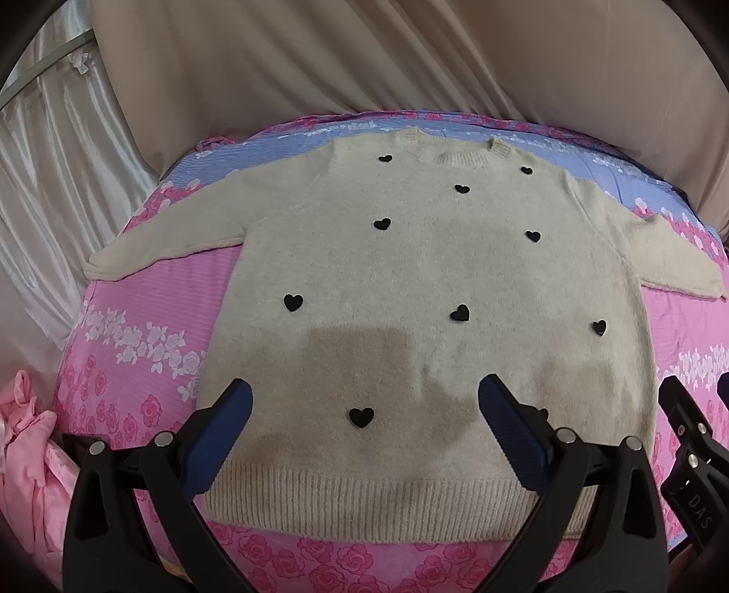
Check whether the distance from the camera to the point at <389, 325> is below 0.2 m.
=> No.
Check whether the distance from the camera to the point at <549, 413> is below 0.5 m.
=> Yes.
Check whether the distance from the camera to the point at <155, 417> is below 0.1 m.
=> No.
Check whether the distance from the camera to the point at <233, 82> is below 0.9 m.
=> Yes.
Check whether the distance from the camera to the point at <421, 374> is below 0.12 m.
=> No.
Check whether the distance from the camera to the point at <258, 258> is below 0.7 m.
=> Yes.
